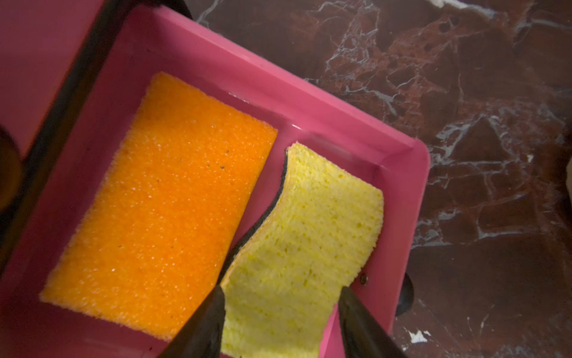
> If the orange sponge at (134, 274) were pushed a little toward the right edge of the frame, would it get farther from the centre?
no
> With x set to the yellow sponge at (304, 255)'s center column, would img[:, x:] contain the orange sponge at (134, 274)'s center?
no
